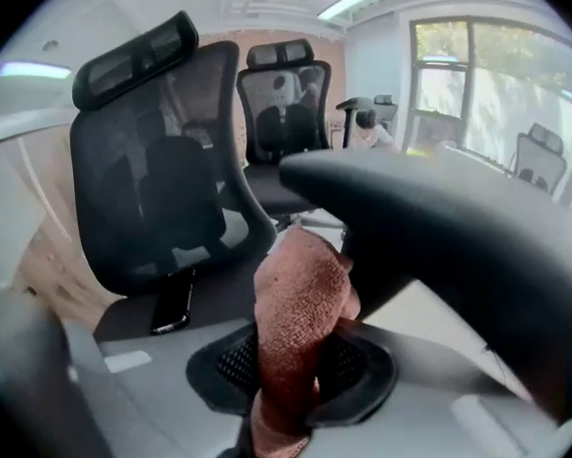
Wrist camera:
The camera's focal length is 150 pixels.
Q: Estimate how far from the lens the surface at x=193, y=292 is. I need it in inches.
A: 10.5 in.
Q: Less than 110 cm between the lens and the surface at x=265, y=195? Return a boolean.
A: True
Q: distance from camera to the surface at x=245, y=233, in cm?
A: 32.3 cm.
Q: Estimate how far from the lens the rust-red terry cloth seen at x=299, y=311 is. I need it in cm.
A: 6.3 cm.
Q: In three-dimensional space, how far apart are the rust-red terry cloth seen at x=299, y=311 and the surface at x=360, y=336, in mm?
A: 32 mm.
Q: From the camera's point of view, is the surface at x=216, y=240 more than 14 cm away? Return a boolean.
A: True
